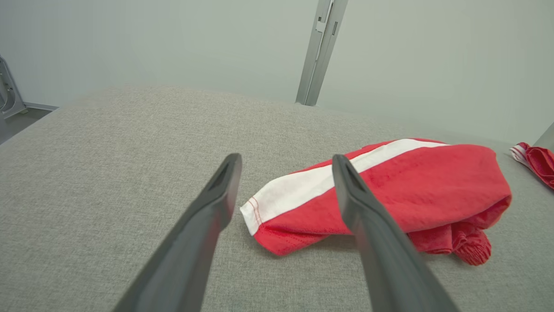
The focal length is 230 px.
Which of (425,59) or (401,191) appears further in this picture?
(425,59)

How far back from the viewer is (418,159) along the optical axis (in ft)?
0.708

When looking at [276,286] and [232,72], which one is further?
[232,72]

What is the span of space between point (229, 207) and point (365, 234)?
0.048 m

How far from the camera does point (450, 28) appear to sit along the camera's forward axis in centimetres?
62.1

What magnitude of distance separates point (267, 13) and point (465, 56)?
0.621m

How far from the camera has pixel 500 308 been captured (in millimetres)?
188

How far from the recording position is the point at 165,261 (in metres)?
0.059

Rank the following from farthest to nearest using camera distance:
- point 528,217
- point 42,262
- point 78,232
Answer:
1. point 528,217
2. point 78,232
3. point 42,262

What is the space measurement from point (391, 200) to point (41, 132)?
16.04 inches

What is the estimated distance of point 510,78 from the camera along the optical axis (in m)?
0.702

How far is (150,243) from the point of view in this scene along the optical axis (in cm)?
18.2

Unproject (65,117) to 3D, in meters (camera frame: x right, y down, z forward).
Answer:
(-0.292, -0.053, 0.303)

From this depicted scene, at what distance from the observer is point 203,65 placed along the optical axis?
0.699 m

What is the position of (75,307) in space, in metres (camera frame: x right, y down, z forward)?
(-0.132, 0.099, 0.143)

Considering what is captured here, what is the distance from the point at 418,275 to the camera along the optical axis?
2.21 inches

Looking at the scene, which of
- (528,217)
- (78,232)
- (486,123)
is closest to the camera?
(78,232)

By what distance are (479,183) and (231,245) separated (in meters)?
0.217

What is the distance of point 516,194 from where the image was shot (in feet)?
1.049

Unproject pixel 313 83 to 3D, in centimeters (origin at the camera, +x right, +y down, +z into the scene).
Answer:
(12.0, -23.7, 72.9)

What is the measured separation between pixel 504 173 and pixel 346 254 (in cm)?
37.0

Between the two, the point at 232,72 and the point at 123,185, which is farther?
the point at 232,72

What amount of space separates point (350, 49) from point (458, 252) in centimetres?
61.4
